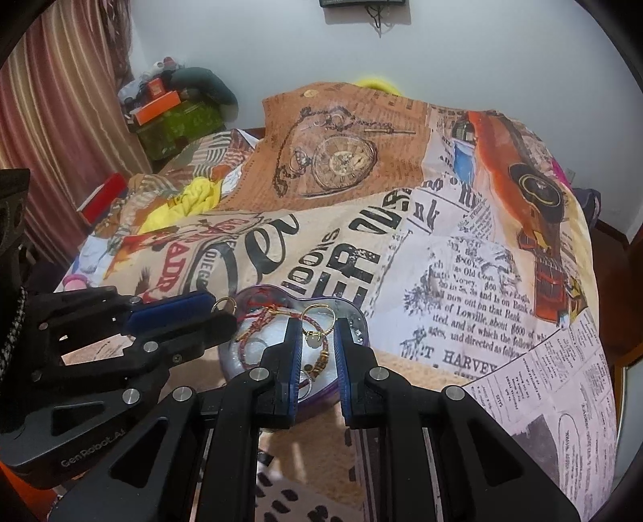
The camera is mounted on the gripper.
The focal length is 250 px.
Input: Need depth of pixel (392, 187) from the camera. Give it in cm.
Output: 34.4 cm
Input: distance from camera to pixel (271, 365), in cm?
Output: 8.8 cm
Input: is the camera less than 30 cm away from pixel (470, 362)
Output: yes
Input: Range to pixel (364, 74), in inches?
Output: 38.1 in
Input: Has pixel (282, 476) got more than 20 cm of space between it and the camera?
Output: no
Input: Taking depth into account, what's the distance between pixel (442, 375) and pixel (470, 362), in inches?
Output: 1.0 in
